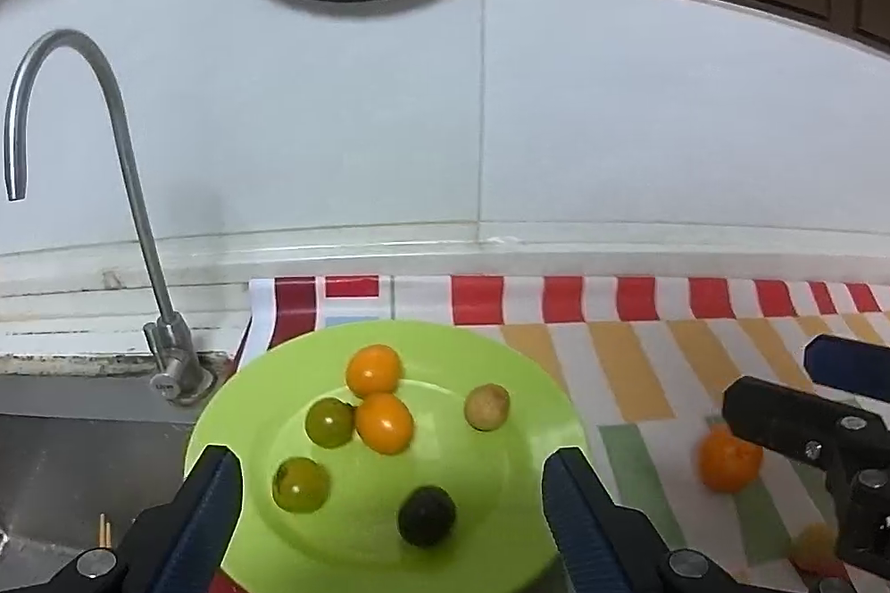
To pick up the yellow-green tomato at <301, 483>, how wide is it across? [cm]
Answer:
My estimate is 2.8 centimeters.
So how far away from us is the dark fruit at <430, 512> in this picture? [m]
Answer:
It's roughly 0.240 meters from the lens.
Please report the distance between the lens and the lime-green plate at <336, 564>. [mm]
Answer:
About 238 millimeters from the camera.
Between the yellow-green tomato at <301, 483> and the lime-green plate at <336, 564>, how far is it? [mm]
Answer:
About 44 millimeters apart.
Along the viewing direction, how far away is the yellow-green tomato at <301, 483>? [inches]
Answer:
Depth: 10.1 inches.
